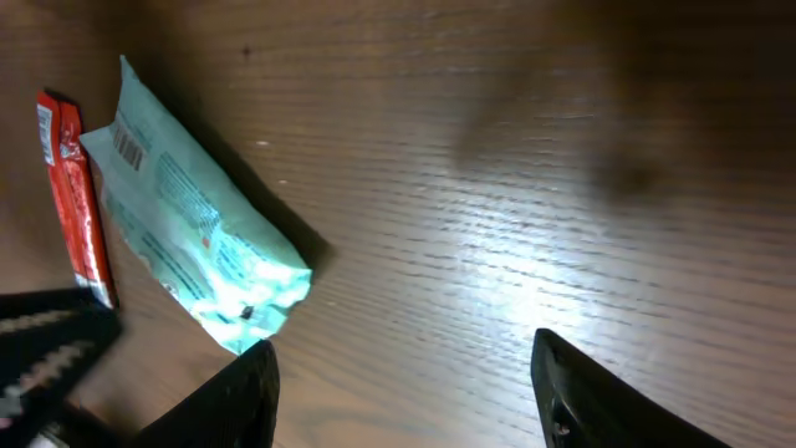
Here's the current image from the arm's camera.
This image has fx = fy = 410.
* **the red bar at (75,200) distance along gripper axis (cm):** 15.6
* **the pouch at (188,237) distance along gripper axis (cm):** 8.8
* **lateral correction for the red bar at (75,200) (cm; use signs: + is left):** 19.8
* **the pouch at (188,237) lateral displacement (cm; use signs: + is left):** 9.2
